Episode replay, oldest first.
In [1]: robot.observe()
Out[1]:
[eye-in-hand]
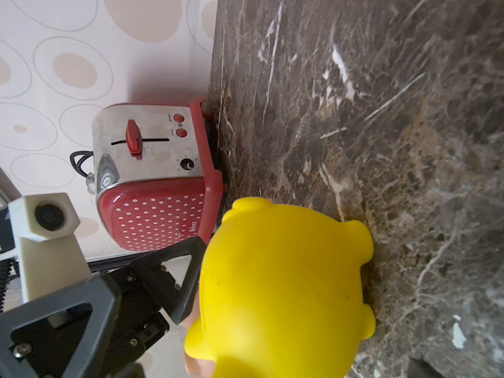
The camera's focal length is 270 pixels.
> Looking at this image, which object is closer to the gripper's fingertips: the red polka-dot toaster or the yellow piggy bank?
The yellow piggy bank.
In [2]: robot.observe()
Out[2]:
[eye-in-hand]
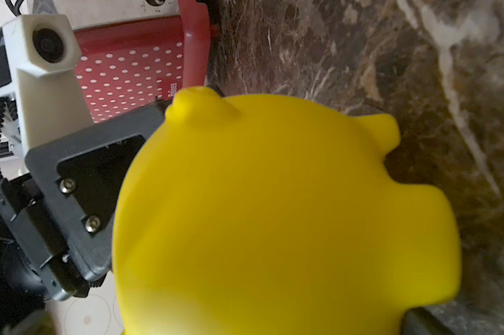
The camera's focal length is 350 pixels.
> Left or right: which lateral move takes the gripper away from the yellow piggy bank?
Left.
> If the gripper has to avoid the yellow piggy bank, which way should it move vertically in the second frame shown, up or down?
Down.
